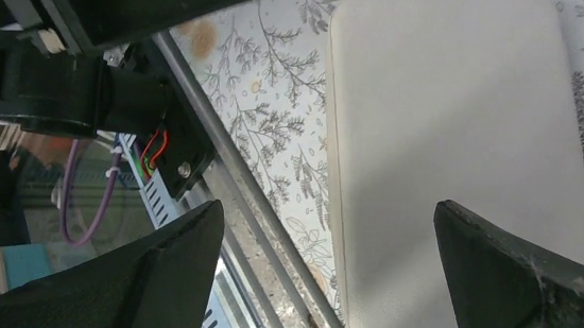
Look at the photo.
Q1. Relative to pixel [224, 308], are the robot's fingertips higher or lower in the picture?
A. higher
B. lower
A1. A.

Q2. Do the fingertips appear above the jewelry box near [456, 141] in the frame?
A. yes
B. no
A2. B.

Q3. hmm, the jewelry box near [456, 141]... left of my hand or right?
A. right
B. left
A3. A.

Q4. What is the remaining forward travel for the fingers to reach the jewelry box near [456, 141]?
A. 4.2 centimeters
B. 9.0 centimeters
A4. A.

